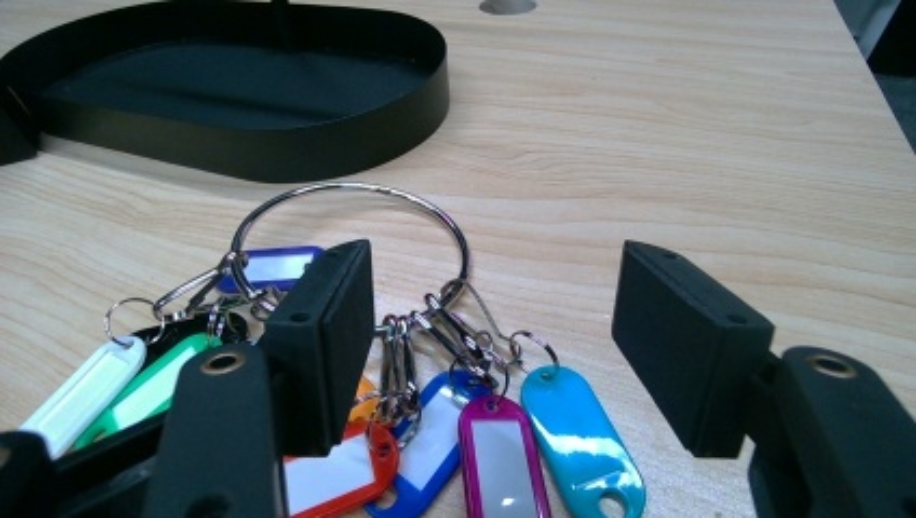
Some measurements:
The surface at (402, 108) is 2.5 centimetres above the work surface.
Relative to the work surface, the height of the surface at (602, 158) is 0.0 centimetres.
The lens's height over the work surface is 13.3 centimetres.
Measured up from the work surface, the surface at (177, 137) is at 1.9 centimetres.
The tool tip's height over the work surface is 4.9 centimetres.
